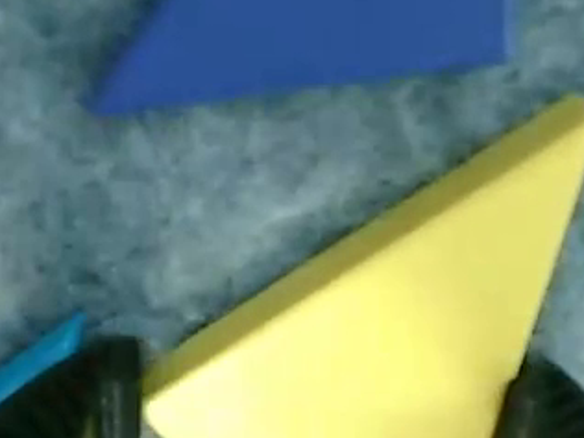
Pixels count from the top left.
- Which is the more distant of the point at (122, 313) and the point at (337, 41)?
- The point at (122, 313).
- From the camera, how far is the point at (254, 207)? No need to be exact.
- 0.11 meters.
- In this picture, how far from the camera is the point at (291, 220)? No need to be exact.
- 0.11 meters.
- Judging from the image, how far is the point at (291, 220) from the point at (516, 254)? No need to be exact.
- 0.03 meters.
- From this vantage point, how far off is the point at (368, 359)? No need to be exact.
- 0.11 meters.
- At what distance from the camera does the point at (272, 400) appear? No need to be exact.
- 0.11 meters.
